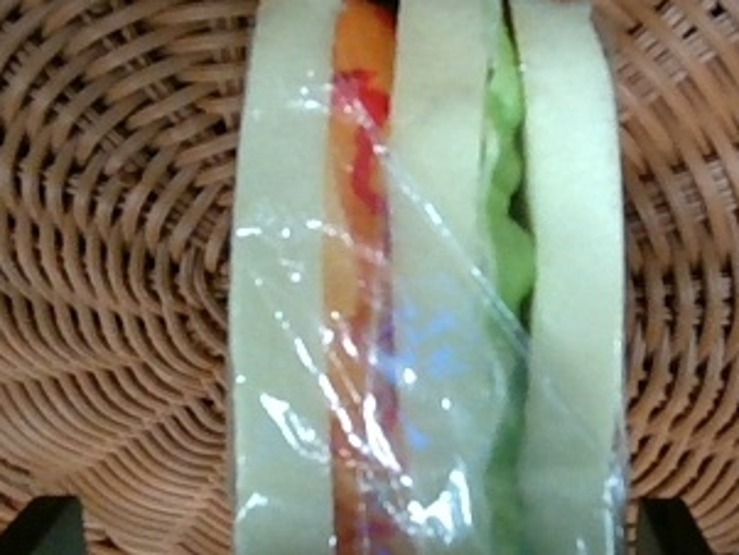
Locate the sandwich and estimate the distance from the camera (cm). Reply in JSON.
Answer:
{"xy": [435, 394], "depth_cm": 11.6}

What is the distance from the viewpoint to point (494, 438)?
11.6 cm

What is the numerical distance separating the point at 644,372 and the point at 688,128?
0.173 feet

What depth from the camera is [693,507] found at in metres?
0.202

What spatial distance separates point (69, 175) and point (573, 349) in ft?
0.343

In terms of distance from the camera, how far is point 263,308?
0.117 meters

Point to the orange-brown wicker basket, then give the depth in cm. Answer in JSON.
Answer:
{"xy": [15, 94], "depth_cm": 17.0}

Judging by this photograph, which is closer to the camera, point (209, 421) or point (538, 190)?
point (538, 190)

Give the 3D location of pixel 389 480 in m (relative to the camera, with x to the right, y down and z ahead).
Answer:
(0.003, 0.024, 0.116)

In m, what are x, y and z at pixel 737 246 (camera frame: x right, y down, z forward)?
(0.063, -0.005, 0.160)

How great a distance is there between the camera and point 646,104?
0.482 ft

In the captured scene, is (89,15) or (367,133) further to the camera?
(89,15)

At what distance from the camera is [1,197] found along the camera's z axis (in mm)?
184

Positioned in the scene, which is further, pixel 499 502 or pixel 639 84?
pixel 639 84

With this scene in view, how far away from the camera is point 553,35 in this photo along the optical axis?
0.121 metres

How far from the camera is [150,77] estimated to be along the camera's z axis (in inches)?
6.41

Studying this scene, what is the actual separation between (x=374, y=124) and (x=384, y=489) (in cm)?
4.5

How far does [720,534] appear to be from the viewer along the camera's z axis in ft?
0.664
